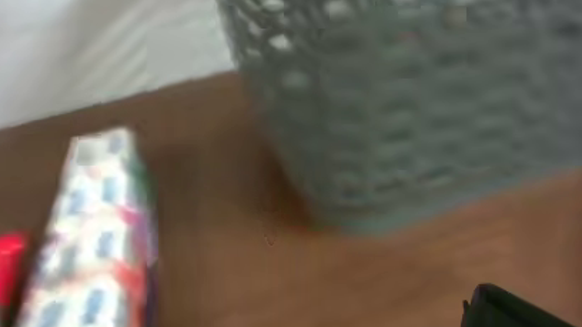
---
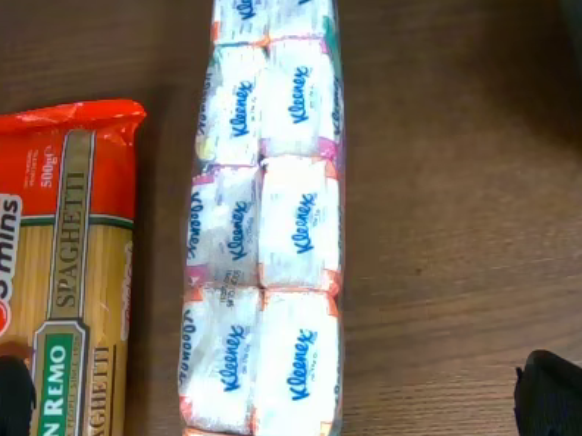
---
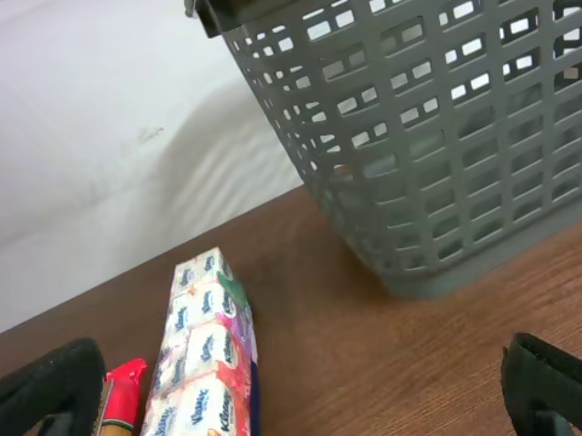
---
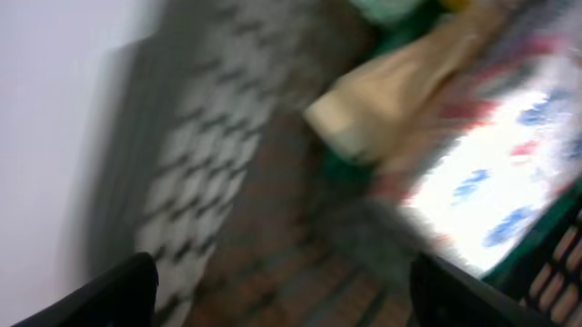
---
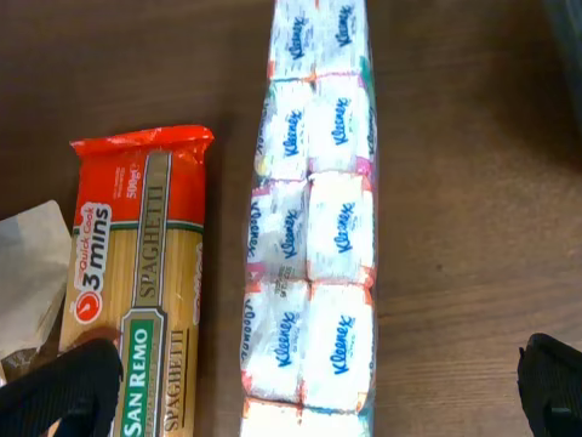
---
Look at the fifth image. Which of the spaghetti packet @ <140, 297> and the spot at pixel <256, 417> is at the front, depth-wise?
spot at pixel <256, 417>
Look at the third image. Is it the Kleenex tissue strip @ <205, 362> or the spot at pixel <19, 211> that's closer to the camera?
Kleenex tissue strip @ <205, 362>
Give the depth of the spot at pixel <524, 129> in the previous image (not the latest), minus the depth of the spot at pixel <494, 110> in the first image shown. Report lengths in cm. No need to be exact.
-13
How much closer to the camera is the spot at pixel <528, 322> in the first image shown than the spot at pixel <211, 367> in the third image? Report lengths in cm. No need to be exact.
18
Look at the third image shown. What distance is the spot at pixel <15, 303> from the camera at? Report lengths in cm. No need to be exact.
62
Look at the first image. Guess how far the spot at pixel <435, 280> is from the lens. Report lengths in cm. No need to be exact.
32
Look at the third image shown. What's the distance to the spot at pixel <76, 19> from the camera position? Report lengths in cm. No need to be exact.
50
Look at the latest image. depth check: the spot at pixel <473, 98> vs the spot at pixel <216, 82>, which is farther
spot at pixel <216, 82>
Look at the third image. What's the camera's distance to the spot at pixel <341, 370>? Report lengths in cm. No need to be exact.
30
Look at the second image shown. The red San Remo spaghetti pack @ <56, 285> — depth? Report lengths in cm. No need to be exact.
23
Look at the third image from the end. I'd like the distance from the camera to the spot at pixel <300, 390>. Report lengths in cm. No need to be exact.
30
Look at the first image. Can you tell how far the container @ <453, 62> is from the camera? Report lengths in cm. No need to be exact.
28
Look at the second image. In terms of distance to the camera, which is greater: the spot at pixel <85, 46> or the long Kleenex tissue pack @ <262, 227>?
spot at pixel <85, 46>
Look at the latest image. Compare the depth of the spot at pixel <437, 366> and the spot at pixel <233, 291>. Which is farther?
spot at pixel <233, 291>
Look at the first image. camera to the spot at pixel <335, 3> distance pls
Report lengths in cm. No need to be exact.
24
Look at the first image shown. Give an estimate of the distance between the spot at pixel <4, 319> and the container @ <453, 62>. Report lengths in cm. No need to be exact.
35
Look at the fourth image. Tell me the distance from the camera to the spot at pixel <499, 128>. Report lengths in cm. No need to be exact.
18
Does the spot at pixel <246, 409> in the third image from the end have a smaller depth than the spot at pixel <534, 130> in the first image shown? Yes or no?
yes
